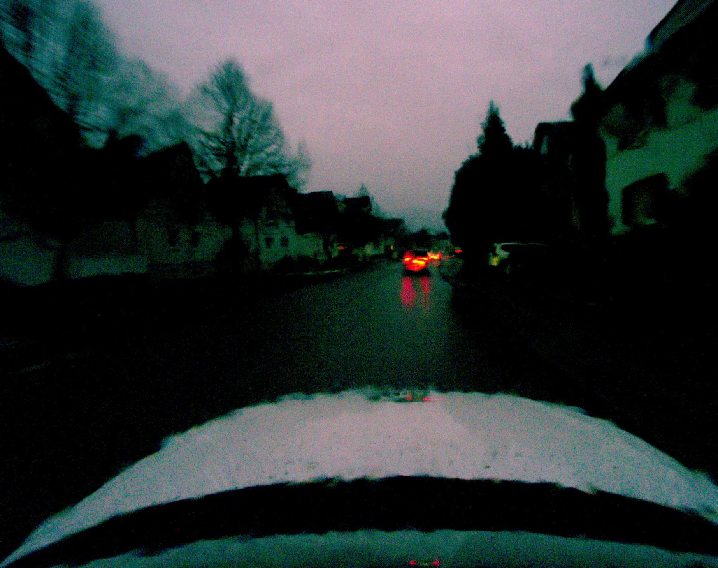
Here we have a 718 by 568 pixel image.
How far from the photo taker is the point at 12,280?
47.1 ft

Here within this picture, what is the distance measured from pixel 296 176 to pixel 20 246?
451 inches

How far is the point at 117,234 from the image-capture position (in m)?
23.8

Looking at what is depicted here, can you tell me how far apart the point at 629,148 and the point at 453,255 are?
5388cm

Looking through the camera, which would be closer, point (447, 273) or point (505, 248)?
point (505, 248)

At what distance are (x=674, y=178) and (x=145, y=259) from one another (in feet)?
77.2

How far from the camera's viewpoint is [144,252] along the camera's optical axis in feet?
77.0

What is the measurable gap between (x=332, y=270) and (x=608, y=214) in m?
22.4

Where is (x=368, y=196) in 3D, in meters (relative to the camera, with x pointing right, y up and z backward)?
(1.43, 12.01, -52.20)

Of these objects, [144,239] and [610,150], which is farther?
[144,239]

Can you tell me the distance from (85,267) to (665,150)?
22665mm

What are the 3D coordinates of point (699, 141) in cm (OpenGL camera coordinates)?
(957, 390, -945)

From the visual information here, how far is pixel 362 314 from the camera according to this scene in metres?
9.08

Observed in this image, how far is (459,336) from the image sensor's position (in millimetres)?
6452

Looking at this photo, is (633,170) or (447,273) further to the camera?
(447,273)

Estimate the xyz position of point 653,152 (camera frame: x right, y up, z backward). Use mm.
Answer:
(9807, 4280, -11382)

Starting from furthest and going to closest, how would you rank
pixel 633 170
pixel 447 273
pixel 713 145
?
1. pixel 447 273
2. pixel 633 170
3. pixel 713 145

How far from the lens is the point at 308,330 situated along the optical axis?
749 centimetres

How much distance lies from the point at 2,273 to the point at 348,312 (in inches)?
501

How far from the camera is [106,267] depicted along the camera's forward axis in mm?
18557

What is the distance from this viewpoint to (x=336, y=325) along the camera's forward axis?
7982mm

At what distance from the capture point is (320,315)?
30.1 feet

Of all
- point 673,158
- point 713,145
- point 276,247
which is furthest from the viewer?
point 276,247
